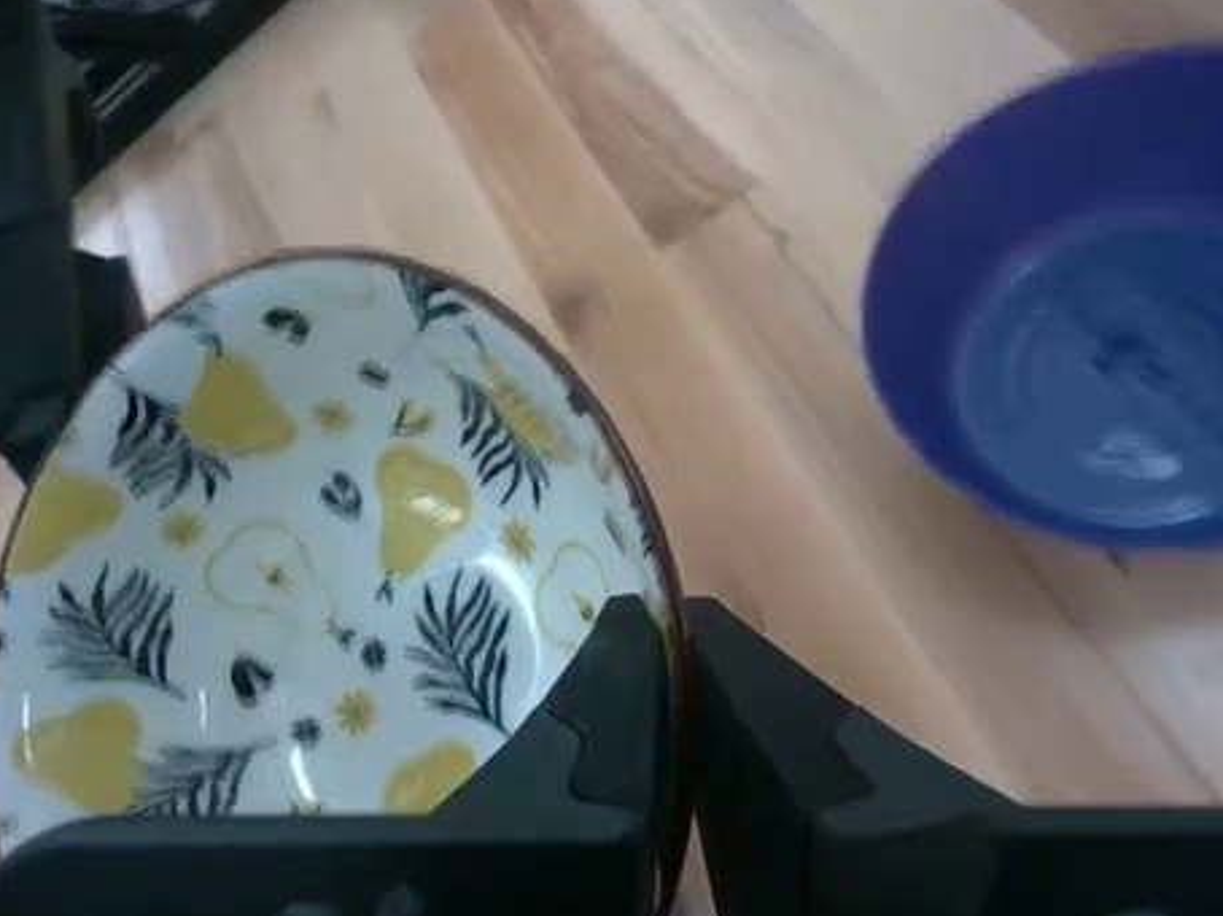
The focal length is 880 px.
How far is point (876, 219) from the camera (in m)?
0.261
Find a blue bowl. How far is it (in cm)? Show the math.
Position in the image: (1151, 327)
Endpoints: (1152, 55), (1152, 545)
Size in pixels = 545 − 55 = 490 px
True size ≈ 11.1 cm
Distance from the camera = focal length × true size / size in pixels = 880 × 11.1 / 490 = 19.9 cm
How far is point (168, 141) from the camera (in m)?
0.457
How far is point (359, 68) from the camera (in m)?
0.403
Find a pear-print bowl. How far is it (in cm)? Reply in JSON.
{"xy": [338, 529], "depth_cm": 15.4}
